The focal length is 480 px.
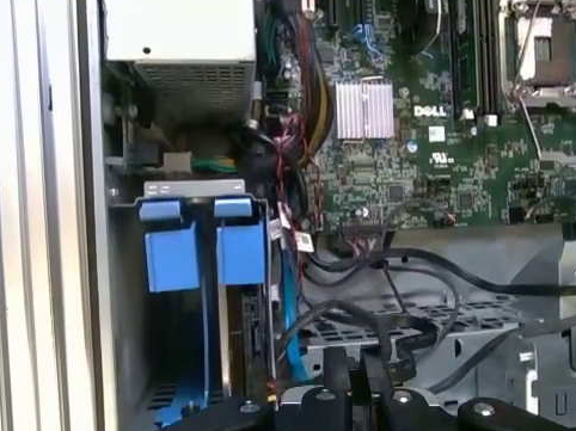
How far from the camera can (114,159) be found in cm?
20.7

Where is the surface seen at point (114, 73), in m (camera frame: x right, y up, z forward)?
(-0.077, 0.063, 0.213)

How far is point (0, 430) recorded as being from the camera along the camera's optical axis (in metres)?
0.341

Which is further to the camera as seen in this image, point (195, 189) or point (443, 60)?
point (443, 60)

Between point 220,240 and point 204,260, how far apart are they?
0.058 feet

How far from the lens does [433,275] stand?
376 millimetres

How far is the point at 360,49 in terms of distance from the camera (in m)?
0.358

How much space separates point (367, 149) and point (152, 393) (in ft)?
0.730

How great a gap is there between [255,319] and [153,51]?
0.125m

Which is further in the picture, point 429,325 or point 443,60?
point 443,60

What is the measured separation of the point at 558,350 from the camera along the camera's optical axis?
0.293 m

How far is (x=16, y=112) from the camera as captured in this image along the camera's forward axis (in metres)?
0.347

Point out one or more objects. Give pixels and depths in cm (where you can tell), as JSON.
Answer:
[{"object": "green motherboard", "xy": [447, 156], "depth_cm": 36.8}, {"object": "black wire", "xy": [421, 339]}]

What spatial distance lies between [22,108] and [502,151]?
36.6 cm

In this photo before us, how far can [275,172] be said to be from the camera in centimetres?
29.9

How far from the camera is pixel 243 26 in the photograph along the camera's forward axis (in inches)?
8.06

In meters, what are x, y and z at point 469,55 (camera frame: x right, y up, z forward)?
(0.136, 0.120, 0.348)
